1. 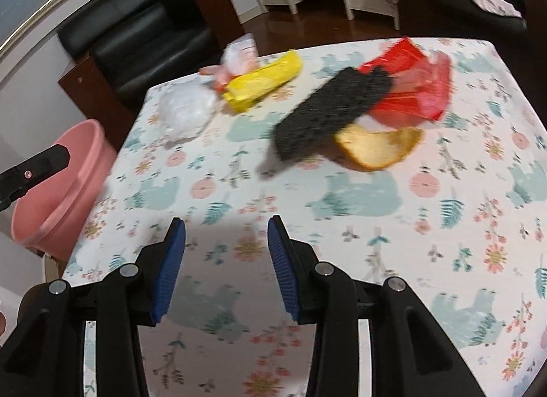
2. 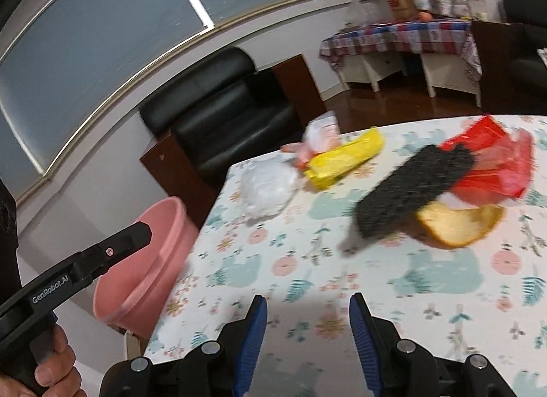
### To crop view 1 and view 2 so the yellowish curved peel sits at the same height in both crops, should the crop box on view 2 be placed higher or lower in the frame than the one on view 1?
lower

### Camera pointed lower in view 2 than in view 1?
no

